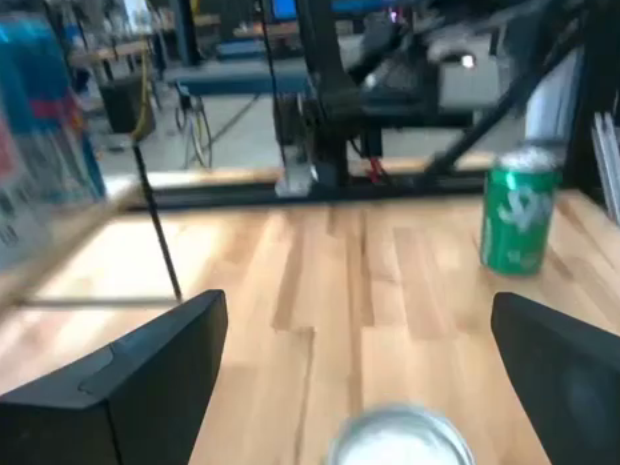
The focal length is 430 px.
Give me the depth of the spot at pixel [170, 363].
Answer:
It's roughly 7.6 cm from the lens.
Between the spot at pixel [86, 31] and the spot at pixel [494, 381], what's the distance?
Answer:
526.0 cm
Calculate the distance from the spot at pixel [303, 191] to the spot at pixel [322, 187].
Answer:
2.9 cm or so.
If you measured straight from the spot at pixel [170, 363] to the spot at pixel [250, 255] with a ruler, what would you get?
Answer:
I'd say 47.0 cm.
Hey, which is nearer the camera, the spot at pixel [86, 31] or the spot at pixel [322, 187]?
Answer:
The spot at pixel [322, 187] is closer to the camera.
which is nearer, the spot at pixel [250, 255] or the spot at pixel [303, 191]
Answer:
Closer: the spot at pixel [250, 255]
